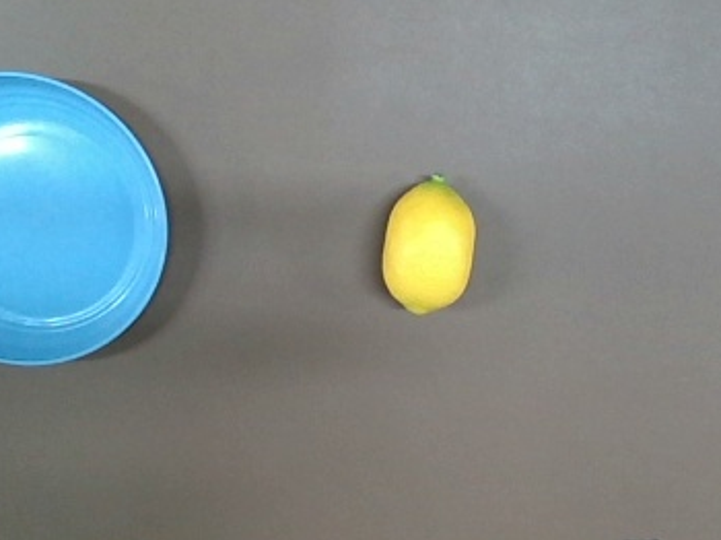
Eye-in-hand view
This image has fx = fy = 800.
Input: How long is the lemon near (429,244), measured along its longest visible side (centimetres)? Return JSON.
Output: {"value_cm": 8.8}
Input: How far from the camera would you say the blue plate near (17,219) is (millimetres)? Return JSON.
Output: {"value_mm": 549}
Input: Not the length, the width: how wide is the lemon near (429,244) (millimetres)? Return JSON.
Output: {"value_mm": 60}
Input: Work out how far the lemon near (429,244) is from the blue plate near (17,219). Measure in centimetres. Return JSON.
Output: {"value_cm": 29.0}
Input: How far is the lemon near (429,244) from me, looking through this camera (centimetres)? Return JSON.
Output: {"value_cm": 50.6}
